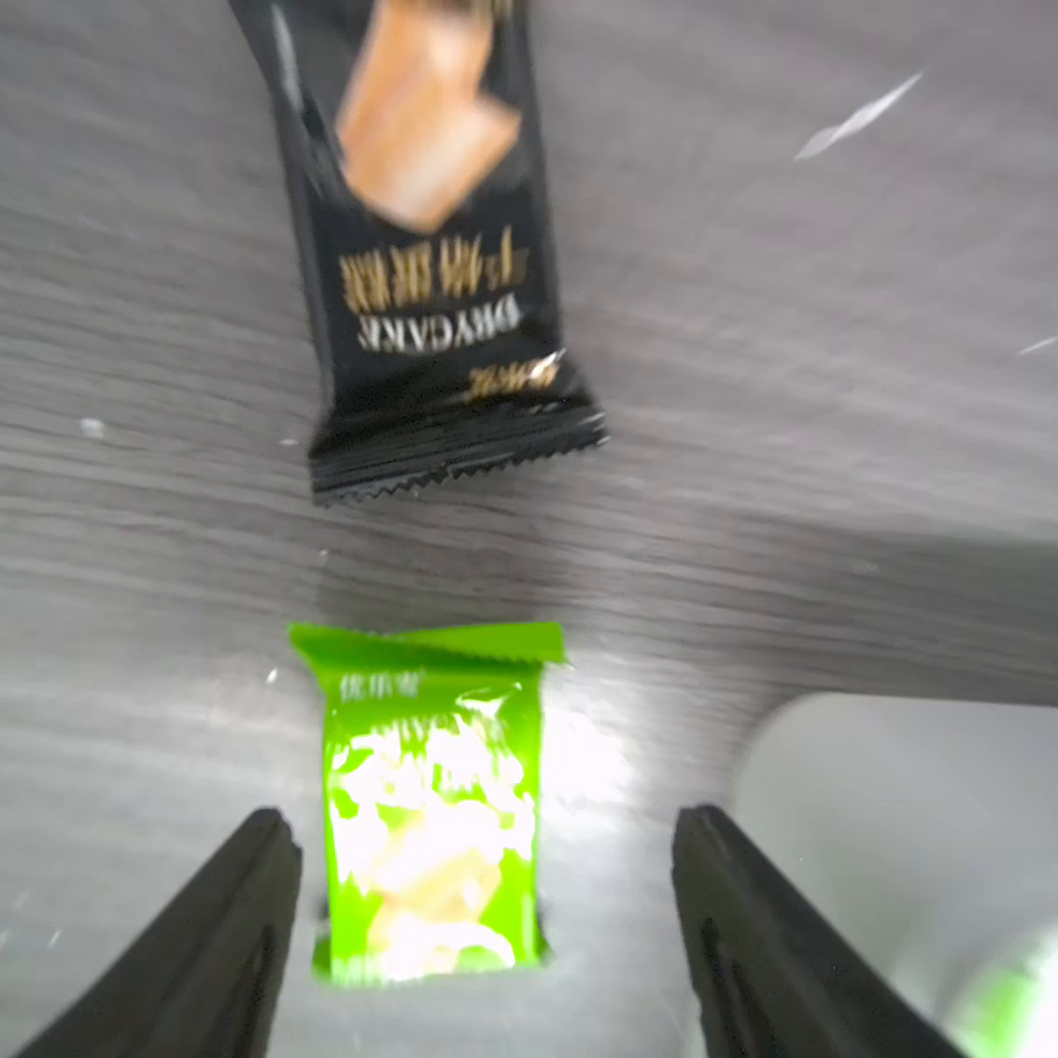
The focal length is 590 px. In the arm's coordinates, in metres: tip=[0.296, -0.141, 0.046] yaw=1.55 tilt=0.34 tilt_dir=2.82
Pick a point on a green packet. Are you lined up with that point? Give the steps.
Green packet: at (433, 807)
Going straight down, the gripper lands at: (454, 764)
Gap right in the picture ≈ -0.004 m
Gap up in the picture ≈ -0.008 m
Picture right, in the arm's axes = (cos(yaw), sin(yaw)) = (cos(1.55), sin(1.55)) = (0.021, 1.000)
Picture up, in the arm's axes = (-sin(yaw), cos(yaw)) = (-1.000, 0.021)
Move = gap right * picture right + gap up * picture up = -0.004 * (0.021, 1.000) + (-0.008) * (-1.000, 0.021) = (0.008, -0.004) m
Goal = tip + move = (0.296, -0.141) + (0.008, -0.004) = (0.304, -0.145) m
Length of the move = sqrt(0.008^2 + (-0.004)^2) = 0.009 m
Lined up (within 0.02 m)? 0.009 < 0.02, so yes
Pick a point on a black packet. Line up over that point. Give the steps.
Black packet: at (428, 248)
Going straight down, the gripper lands at: (454, 764)
Gap right in the picture ≈ -0.004 m
Gap up in the picture ≈ 0.091 m
Picture right, in the arm's axes = (cos(yaw), sin(yaw)) = (cos(1.55), sin(1.55)) = (0.021, 1.000)
Picture up, in the arm's axes = (-sin(yaw), cos(yaw)) = (-1.000, 0.021)
Move = gap right * picture right + gap up * picture up = -0.004 * (0.021, 1.000) + 0.091 * (-1.000, 0.021) = (-0.091, -0.002) m
Goal = tip + move = (0.296, -0.141) + (-0.091, -0.002) = (0.205, -0.143) m
Length of the move = sqrt((-0.091)^2 + (-0.002)^2) = 0.091 m
Already lined up (within 0.02 m)? 0.091 >= 0.02, so no
